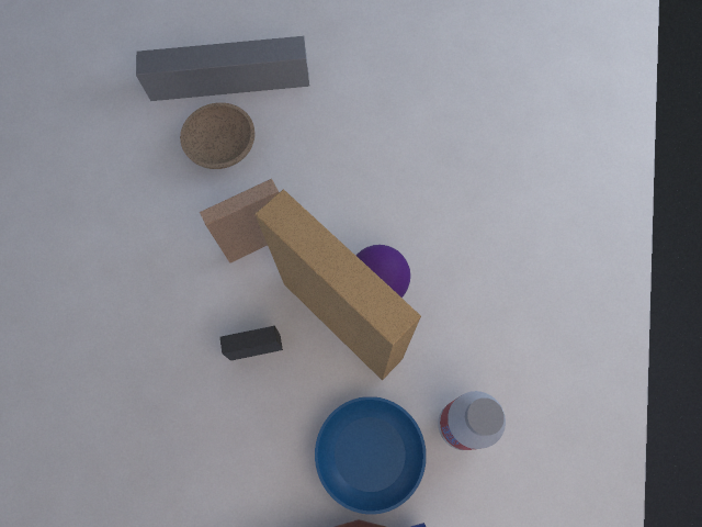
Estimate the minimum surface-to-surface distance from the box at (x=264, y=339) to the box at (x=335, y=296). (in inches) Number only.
1.6
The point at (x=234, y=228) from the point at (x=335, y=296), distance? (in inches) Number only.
6.7
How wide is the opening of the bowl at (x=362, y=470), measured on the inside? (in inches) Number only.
3.9
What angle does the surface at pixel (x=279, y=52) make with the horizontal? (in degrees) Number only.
0
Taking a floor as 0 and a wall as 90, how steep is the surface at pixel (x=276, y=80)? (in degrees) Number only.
90
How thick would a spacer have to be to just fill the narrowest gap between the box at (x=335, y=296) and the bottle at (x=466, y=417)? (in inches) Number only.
2.5
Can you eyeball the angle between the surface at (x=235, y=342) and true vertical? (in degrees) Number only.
90
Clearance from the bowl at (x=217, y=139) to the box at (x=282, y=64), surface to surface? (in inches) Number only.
1.1
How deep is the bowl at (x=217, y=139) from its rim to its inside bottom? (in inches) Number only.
0.8
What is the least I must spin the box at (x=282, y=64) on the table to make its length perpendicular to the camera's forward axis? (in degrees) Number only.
6
